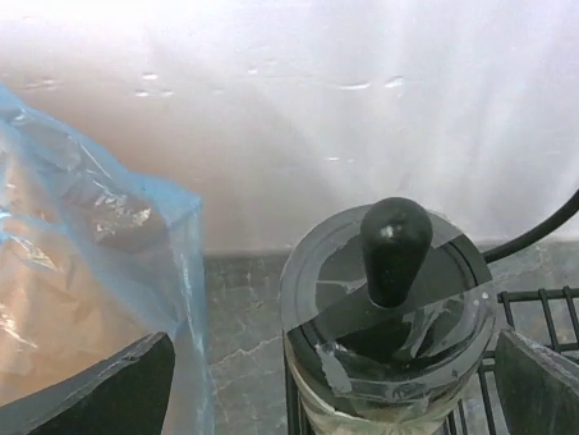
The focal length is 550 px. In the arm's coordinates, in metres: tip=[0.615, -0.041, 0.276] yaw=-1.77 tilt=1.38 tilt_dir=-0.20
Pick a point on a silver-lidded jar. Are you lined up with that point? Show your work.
Silver-lidded jar: at (386, 303)
Spot straight below the gripper: (332, 345)
Error right in the picture ~ 0.015 m
Error up in the picture ~ 0.009 m
Picture right, in the arm's axes = (cos(yaw), sin(yaw)) = (cos(-1.77), sin(-1.77)) = (-0.198, -0.980)
Picture up, in the arm's axes = (-sin(yaw), cos(yaw)) = (0.980, -0.198)
Move = error right * picture right + error up * picture up = 0.015 * (-0.198, -0.980) + 0.009 * (0.980, -0.198) = (0.006, -0.016) m
Target = tip + move = (0.615, -0.041) + (0.006, -0.016) = (0.621, -0.057) m
Distance to move = sqrt(0.006**2 + (-0.016)**2) = 0.017 m
Lined up (within 0.02 m)? 0.017 < 0.02, so yes
